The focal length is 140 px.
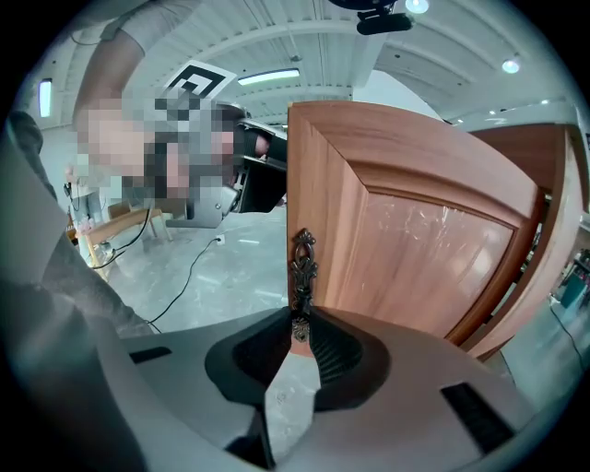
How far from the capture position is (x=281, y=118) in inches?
214.88

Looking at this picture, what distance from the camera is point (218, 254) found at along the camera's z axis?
124.6 cm

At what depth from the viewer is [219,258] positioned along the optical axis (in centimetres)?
118.9

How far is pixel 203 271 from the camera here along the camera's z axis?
0.995 metres

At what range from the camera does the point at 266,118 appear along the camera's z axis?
550.1 centimetres

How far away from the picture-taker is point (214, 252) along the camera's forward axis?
4.224 ft

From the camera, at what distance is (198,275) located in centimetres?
94.5
